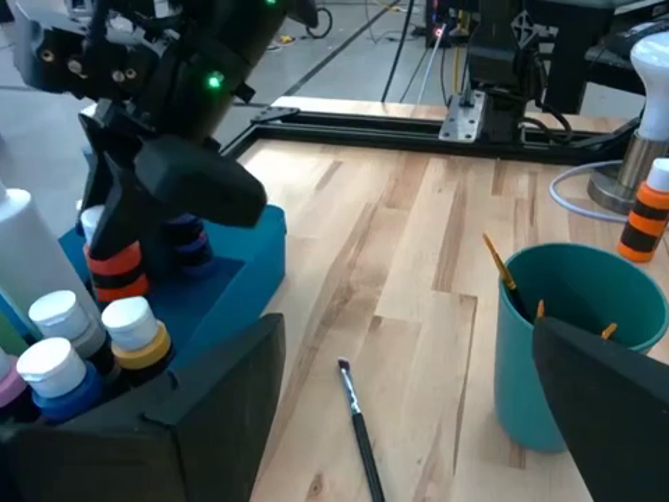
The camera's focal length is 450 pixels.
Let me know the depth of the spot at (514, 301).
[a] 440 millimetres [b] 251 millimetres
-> [b] 251 millimetres
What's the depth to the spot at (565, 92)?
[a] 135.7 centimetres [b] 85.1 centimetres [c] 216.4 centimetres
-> [b] 85.1 centimetres
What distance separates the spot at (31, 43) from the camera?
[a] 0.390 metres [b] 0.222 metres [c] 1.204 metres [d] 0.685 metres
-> [b] 0.222 metres
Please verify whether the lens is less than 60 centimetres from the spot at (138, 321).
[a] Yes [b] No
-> [a] Yes
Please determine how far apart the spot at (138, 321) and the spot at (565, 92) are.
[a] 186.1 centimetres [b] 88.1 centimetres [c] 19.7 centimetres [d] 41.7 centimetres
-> [b] 88.1 centimetres
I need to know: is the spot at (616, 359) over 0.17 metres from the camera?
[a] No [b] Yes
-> [a] No
